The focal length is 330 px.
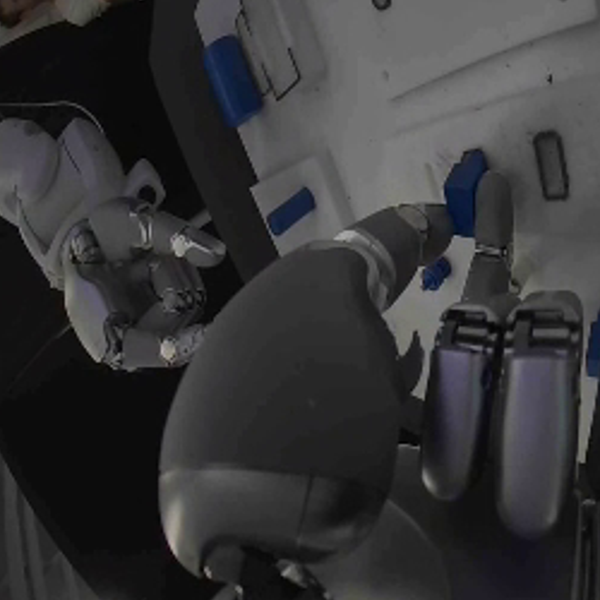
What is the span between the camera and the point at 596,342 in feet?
0.327

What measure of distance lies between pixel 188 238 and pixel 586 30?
0.831 ft

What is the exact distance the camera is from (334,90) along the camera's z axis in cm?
19.1

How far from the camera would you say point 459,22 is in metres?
0.099

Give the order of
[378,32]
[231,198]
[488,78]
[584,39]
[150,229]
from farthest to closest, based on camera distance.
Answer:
[231,198] → [150,229] → [378,32] → [488,78] → [584,39]

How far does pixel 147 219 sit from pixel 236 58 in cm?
12.3

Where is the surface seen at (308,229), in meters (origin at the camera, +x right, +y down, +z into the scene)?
(0.006, -0.048, 0.280)

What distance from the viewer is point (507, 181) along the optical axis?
0.355 ft

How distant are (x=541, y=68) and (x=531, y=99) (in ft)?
0.040

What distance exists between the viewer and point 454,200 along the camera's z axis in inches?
4.60

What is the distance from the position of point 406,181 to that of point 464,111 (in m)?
0.050

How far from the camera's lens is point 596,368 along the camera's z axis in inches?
3.83

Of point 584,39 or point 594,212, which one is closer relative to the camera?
point 584,39

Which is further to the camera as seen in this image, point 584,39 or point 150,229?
point 150,229

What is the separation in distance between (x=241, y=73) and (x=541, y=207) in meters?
0.241

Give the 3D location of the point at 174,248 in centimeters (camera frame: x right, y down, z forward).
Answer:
(-9.7, -2.9, 24.8)

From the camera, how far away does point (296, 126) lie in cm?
24.5

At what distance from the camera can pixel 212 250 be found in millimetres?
241

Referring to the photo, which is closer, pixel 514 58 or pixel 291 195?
pixel 514 58

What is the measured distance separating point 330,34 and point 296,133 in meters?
0.085

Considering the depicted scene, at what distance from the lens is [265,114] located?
277 millimetres

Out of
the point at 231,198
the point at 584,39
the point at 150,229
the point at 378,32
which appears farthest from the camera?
the point at 231,198

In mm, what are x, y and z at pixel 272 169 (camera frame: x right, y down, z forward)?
(-30, -100, 313)
